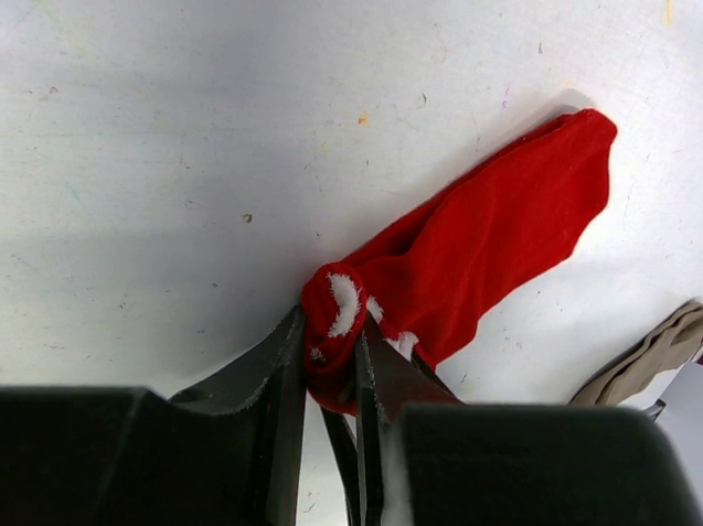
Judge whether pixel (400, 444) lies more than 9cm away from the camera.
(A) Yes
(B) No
(B) No
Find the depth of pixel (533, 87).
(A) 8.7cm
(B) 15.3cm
(B) 15.3cm
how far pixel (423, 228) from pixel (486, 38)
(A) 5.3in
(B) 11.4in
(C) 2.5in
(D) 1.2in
(C) 2.5in
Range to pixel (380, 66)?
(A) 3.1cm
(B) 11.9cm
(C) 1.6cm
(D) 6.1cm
(B) 11.9cm
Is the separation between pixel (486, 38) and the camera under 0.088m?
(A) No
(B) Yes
(A) No
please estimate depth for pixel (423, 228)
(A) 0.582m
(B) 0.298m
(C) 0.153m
(C) 0.153m
